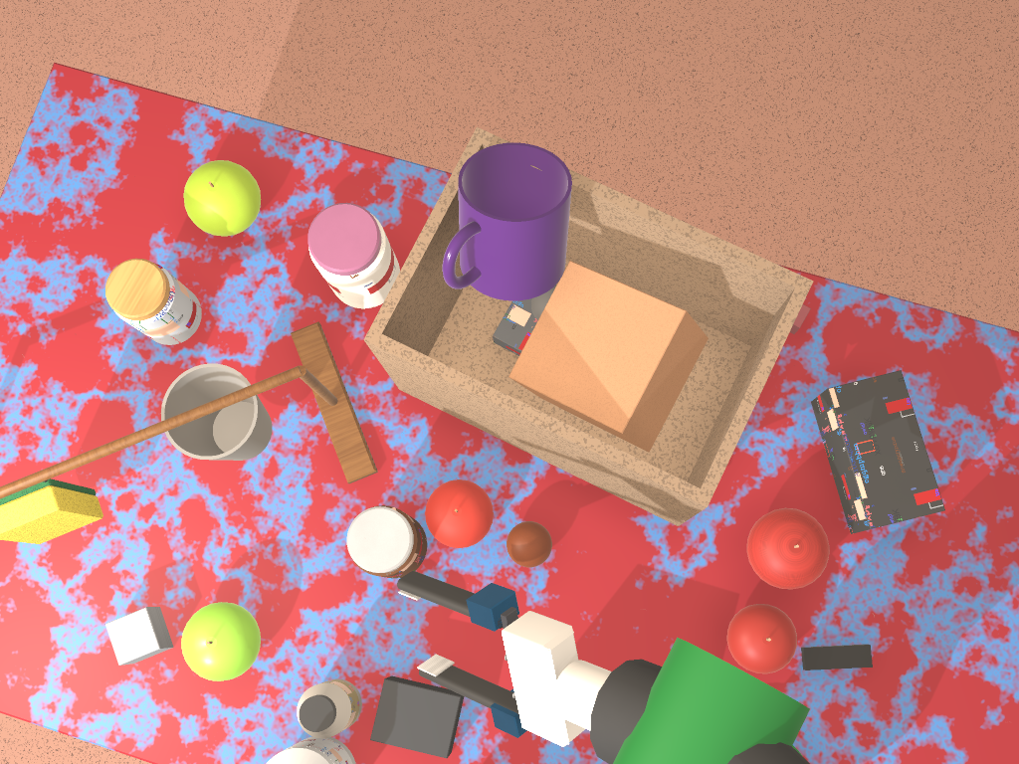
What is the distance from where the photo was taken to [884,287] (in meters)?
1.848

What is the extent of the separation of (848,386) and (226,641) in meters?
0.604

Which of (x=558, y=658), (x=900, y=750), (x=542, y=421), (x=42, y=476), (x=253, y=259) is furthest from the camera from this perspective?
(x=253, y=259)

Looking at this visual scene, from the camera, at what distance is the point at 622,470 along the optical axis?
942 mm

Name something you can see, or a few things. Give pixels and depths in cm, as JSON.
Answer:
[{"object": "block", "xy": [836, 657], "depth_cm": 108.8}]

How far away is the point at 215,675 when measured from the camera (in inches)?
42.03

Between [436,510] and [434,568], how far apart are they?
0.074 meters

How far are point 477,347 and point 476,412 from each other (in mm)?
137

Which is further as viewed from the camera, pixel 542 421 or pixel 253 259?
pixel 253 259

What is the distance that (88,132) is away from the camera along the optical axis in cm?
122.6

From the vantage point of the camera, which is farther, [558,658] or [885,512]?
[885,512]

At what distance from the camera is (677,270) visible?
3.423ft

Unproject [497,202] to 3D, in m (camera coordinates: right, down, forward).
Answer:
(-0.010, -0.152, 1.002)

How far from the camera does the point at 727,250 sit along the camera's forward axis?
95.0 cm

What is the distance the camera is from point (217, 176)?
114.0cm

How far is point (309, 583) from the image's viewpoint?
3.711ft

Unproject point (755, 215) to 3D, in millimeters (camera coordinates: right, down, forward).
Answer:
(389, -264, 1878)

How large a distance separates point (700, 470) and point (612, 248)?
0.215m
